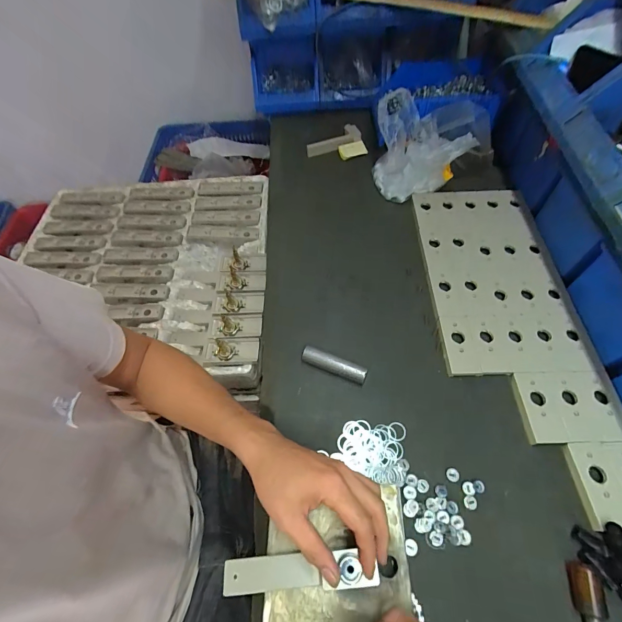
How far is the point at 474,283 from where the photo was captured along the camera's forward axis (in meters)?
0.535

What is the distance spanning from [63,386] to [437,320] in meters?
0.470

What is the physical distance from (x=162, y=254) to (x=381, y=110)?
0.527 meters

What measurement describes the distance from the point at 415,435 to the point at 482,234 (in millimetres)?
382

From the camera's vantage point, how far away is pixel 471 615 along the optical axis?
32.9cm

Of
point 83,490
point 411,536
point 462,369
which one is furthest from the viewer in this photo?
point 462,369

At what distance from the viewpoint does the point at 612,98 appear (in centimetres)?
42.9

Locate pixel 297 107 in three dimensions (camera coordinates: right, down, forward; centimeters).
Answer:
(-3.2, -48.7, 80.2)

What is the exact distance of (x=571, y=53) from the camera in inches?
20.96

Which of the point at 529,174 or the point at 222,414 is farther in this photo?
the point at 529,174

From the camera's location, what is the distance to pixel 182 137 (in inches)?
48.62

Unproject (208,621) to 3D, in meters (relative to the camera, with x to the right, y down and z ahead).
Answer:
(-0.137, 0.416, 0.434)

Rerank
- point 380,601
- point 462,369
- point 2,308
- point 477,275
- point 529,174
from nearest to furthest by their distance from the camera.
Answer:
point 2,308, point 380,601, point 462,369, point 477,275, point 529,174

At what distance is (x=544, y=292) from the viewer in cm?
52.2

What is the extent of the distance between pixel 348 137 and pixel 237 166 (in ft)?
1.816

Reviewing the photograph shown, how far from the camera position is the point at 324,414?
0.443 metres

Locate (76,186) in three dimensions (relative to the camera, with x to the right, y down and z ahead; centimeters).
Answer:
(-59.6, -31.5, 85.6)

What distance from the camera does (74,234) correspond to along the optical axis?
758mm

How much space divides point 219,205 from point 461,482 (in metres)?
0.707

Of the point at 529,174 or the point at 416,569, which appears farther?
the point at 529,174

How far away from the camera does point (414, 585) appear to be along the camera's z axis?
34.0 centimetres

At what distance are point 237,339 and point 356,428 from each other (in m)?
0.255

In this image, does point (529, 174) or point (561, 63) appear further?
point (529, 174)
